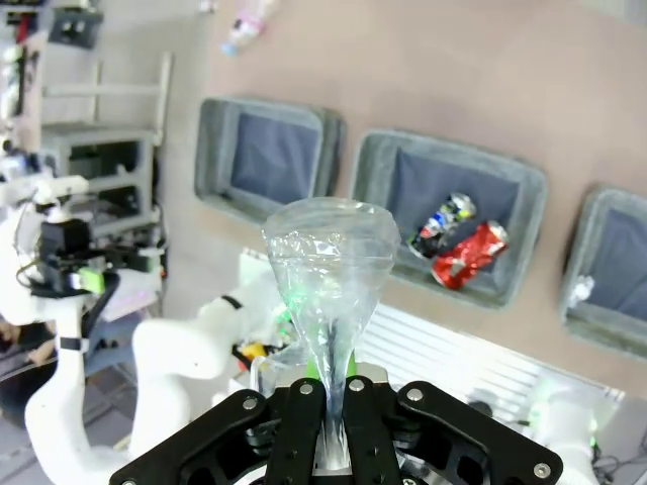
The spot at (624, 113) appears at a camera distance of 38.9 cm.
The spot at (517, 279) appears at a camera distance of 48.1 cm.
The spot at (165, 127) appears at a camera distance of 216.6 cm.
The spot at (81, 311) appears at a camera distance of 58.4 cm.
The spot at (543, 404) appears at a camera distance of 67.2 cm.
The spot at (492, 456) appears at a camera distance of 7.2 cm.
